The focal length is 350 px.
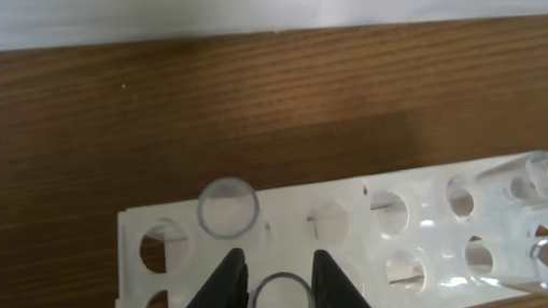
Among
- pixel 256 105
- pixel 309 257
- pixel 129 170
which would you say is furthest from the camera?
pixel 256 105

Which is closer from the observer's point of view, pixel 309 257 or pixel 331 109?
pixel 309 257

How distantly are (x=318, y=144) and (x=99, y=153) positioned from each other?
14.5 centimetres

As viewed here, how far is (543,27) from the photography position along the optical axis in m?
0.298

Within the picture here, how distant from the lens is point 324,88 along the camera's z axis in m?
0.257

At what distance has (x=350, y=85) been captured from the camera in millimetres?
260

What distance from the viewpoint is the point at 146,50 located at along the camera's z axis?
10.02 inches

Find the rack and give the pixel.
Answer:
[413,238]

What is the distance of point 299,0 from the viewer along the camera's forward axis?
0.245m

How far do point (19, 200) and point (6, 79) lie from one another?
89 mm

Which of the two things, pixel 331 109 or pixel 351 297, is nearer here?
pixel 351 297

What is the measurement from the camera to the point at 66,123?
232 millimetres

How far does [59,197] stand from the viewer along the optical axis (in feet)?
0.708

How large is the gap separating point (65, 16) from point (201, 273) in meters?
0.200

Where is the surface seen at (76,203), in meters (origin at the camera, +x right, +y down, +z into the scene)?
(-0.121, 0.030, 0.216)

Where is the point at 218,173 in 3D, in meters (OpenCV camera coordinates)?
(-0.036, 0.013, 0.229)

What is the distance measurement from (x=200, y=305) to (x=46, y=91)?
0.233m

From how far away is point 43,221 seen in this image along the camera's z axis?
0.690 feet
